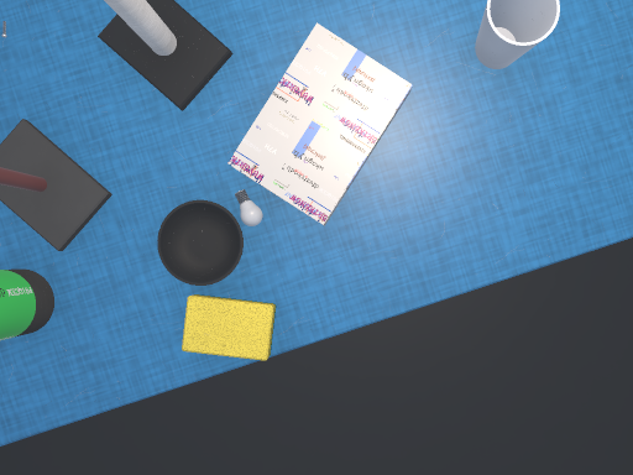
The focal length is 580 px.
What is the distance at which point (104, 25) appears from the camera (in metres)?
0.705

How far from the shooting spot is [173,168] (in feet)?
2.280

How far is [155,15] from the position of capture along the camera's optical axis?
0.612 m

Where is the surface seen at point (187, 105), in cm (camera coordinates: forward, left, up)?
(69.3, 14.7, 15.1)

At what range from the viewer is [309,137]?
2.154 ft

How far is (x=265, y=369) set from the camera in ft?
4.351

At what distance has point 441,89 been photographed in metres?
0.678

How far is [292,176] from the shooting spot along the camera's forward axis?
2.154 feet

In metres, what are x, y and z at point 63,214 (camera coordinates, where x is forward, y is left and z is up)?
(0.686, 0.284, 0.025)

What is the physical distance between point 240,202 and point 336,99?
0.158 meters

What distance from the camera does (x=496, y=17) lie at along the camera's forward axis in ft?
2.134

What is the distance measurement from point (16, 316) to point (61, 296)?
0.077 m

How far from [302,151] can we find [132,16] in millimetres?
209

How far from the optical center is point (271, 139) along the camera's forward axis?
2.163ft

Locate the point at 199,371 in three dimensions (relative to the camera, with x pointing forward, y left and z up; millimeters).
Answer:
(686, 135, -156)
